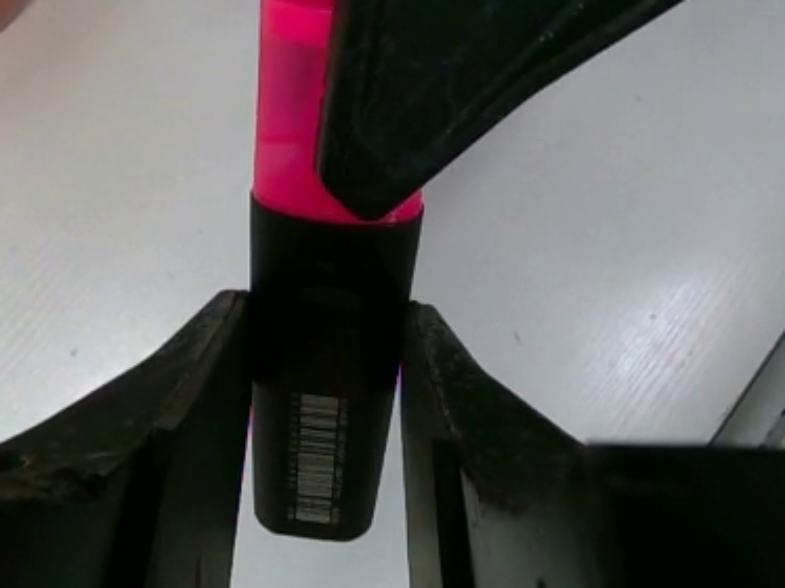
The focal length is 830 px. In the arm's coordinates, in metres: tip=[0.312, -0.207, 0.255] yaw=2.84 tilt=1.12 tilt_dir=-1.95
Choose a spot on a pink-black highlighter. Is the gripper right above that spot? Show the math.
Pink-black highlighter: pixel (332, 274)
Going straight down, the gripper lands at: (325, 316)
Error right in the image ≈ -0.001 m
Error up in the image ≈ 0.005 m
Image right, in the arm's axes = (cos(yaw), sin(yaw)) = (cos(2.84), sin(2.84)) = (-0.955, 0.297)
Image up, in the arm's axes = (-sin(yaw), cos(yaw)) = (-0.297, -0.955)
Move = error right × image right + error up × image up = -0.001 × (-0.955, 0.297) + 0.005 × (-0.297, -0.955) = (-0.001, -0.005) m
New position = tip + move = (0.312, -0.207) + (-0.001, -0.005) = (0.311, -0.212) m
Distance to move = √((-0.001)² + (-0.005)²) = 0.005 m
Lined up (within 0.02 m)? 0.005 < 0.02, so yes
